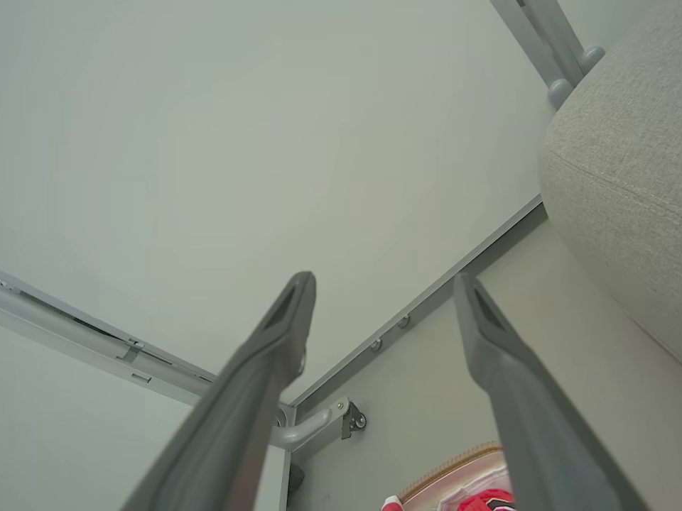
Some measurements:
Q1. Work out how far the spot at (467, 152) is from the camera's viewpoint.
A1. Looks like 24.5 inches.

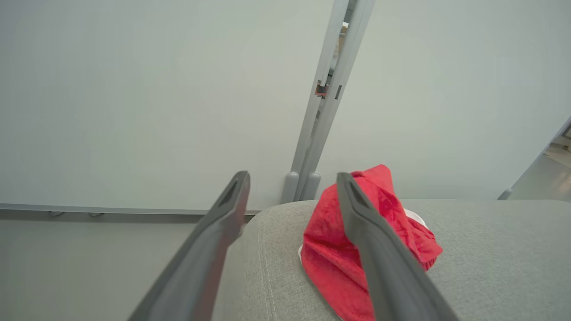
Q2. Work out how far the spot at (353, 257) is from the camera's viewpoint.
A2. Looks like 8.8 inches.

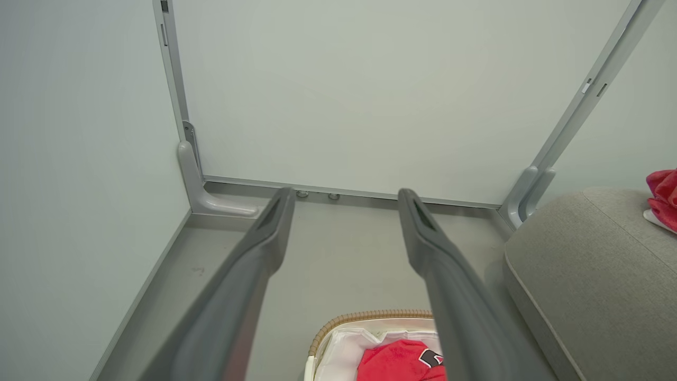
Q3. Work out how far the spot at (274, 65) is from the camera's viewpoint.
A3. Looks like 21.8 inches.

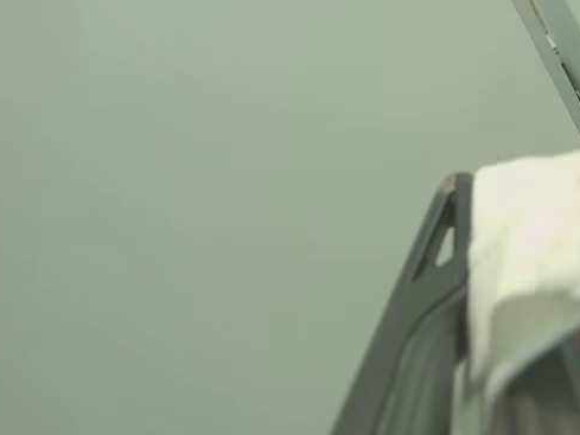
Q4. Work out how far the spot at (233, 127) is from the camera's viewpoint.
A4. Looks like 21.1 inches.

